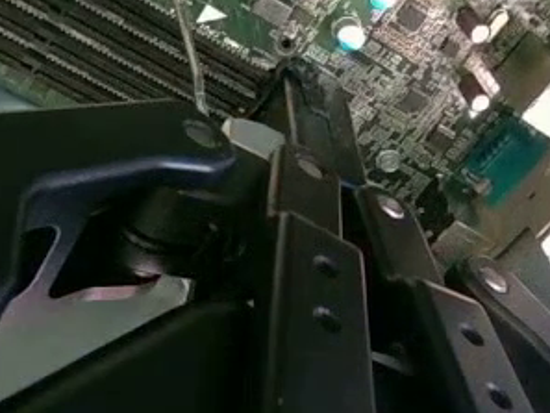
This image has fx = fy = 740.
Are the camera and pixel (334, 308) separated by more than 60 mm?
yes
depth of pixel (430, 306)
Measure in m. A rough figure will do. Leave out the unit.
0.10
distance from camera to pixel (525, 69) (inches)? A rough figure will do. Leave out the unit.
8
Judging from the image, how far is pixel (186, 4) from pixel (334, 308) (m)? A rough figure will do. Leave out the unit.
0.14
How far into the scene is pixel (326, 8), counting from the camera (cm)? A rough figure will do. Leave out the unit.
21
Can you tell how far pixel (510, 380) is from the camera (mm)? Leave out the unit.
92
